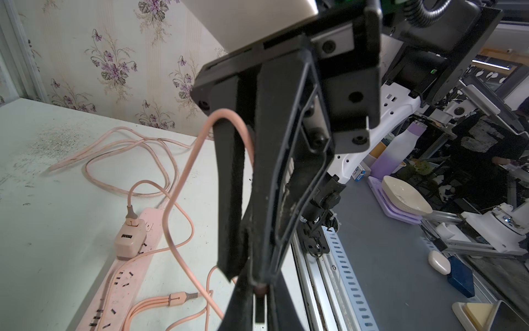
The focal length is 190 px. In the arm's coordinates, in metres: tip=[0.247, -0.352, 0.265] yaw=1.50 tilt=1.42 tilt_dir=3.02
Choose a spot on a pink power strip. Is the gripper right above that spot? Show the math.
Pink power strip: pixel (127, 282)
Going straight down, the gripper lands at: (261, 268)
Error right in the picture ≈ -0.130 m
Error up in the picture ≈ 0.071 m, after correcting for the viewing angle (in raw pixels, the point is below the landing spot)
Picture right, in the arm's axes = (cos(yaw), sin(yaw)) = (cos(1.50), sin(1.50)) = (0.071, 0.997)
Picture up, in the arm's axes = (-sin(yaw), cos(yaw)) = (-0.997, 0.071)
Move = error right × picture right + error up × picture up = -0.130 × (0.071, 0.997) + 0.071 × (-0.997, 0.071) = (-0.080, -0.125) m
Goal = tip + move = (0.247, -0.352) + (-0.080, -0.125) = (0.167, -0.477) m
Length of the move = √((-0.080)² + (-0.125)²) = 0.148 m
Lined up (within 0.02 m)? 0.148 ≥ 0.02, so no
